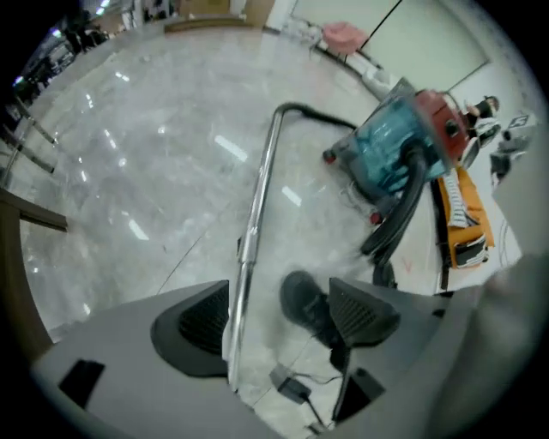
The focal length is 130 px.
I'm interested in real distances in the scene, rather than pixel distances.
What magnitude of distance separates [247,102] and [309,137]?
297 millimetres

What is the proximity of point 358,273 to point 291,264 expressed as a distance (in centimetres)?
27.2

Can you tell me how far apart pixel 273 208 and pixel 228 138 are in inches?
10.61

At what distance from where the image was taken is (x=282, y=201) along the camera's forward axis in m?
0.368

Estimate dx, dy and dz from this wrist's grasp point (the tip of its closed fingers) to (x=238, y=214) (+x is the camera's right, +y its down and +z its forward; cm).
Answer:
(-10.7, -6.3, 21.0)

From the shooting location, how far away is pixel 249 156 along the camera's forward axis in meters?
0.366

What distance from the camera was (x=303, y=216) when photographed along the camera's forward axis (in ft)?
1.241

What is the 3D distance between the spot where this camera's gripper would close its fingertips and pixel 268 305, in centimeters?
24.7

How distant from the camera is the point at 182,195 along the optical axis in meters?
0.287

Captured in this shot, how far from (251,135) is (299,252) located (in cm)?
40.6

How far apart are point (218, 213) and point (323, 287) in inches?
14.27

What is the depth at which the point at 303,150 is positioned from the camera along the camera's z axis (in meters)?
0.438

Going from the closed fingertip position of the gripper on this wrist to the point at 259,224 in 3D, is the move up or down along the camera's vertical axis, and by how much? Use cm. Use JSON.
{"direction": "up", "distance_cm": 4.1}

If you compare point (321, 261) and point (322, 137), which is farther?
point (322, 137)

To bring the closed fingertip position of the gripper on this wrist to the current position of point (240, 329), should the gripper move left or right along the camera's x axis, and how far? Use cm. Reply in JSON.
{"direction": "left", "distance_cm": 9.0}

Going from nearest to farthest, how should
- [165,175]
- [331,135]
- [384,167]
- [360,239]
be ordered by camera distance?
[165,175], [384,167], [360,239], [331,135]

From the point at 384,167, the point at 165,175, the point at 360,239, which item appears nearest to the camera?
the point at 165,175

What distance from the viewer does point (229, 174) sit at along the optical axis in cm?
33.7

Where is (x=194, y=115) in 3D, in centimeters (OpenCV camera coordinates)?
(-29.4, -36.7, 34.0)

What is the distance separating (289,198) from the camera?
0.377m

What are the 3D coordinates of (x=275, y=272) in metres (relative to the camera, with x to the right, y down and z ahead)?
(-0.003, 0.139, 0.317)

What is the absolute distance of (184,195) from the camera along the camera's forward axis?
0.289 metres

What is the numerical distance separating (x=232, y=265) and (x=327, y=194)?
1.206 ft

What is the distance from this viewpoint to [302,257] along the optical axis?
34.9 cm

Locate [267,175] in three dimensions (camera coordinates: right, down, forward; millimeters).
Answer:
(-24, -105, 304)

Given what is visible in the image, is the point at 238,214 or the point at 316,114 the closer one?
the point at 238,214

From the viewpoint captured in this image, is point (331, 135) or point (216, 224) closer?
point (216, 224)
